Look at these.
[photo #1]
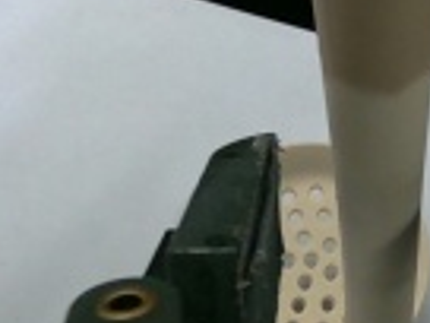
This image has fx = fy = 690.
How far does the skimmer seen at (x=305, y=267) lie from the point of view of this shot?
11.9 in

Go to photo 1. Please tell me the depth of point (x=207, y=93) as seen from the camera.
16.9 in

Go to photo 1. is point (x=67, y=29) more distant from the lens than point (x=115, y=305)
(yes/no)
yes

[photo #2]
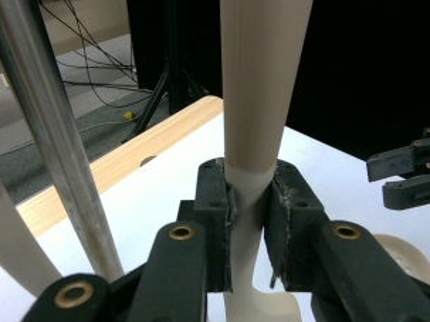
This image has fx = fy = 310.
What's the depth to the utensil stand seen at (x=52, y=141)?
5.0 in

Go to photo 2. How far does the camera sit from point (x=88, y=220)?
6.4 in

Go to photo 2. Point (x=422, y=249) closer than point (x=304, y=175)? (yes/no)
yes

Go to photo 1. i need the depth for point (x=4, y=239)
13.3 in

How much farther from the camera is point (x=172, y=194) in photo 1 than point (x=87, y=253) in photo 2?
7.3 in

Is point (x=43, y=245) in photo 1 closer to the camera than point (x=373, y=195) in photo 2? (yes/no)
yes

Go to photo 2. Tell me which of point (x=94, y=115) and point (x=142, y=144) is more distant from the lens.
point (x=94, y=115)

